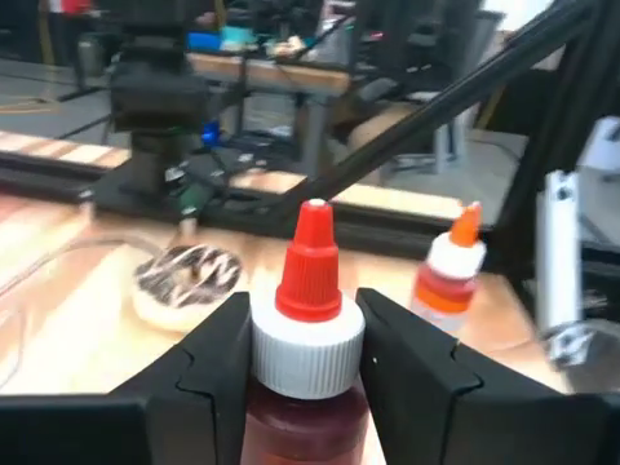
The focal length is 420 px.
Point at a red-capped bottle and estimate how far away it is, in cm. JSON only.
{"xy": [308, 413], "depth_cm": 9.0}
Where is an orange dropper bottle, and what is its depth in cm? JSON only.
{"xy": [451, 266], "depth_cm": 24.0}
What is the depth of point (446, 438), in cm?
6.2
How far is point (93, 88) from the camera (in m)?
4.447
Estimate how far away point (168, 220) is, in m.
0.427
